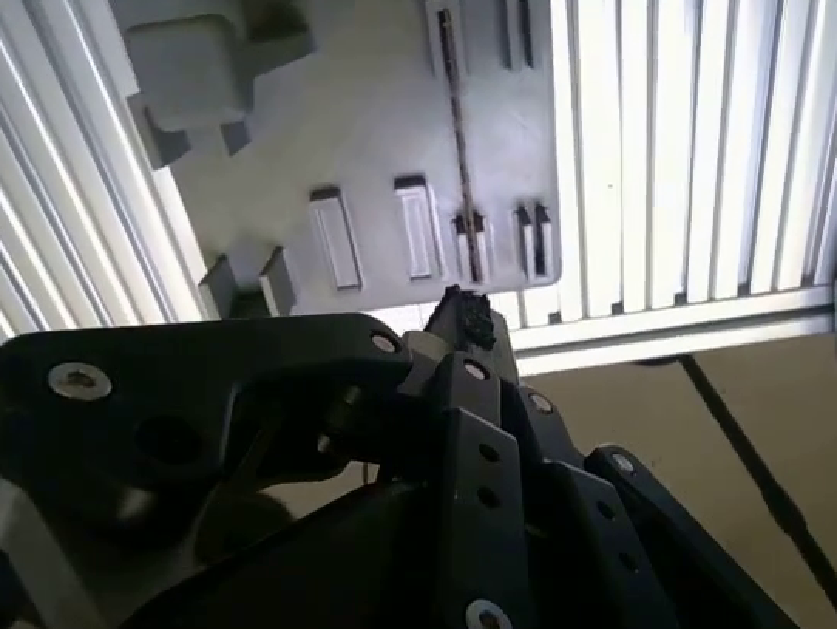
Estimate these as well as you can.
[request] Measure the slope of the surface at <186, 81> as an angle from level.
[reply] 3 deg
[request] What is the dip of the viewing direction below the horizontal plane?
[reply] 62 deg
